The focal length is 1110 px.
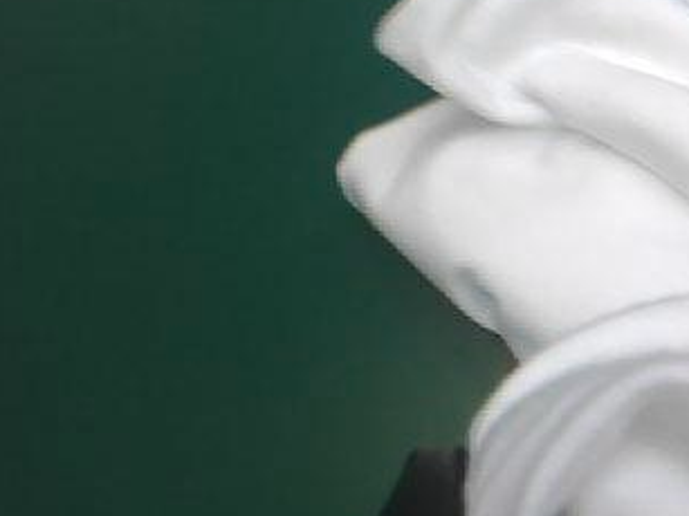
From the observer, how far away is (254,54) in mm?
446

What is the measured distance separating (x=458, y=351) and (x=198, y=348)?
10.8 centimetres

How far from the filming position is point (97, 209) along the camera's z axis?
46.0 centimetres

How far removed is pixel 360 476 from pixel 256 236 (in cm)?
10.7

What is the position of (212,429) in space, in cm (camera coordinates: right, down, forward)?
(-4.3, 5.7, 38.0)

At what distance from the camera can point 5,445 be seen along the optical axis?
1.421 feet

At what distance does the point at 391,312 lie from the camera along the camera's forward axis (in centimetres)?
35.6

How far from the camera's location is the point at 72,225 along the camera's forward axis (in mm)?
464

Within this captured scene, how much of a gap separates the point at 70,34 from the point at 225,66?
105mm

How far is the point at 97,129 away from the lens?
482 millimetres

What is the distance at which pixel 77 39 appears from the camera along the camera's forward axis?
518 millimetres

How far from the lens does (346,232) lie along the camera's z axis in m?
0.381

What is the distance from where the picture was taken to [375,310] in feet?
1.183

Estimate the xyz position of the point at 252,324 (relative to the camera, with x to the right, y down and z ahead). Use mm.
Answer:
(-31, 23, 389)

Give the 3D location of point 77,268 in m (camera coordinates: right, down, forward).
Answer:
(-0.103, 0.004, 0.453)
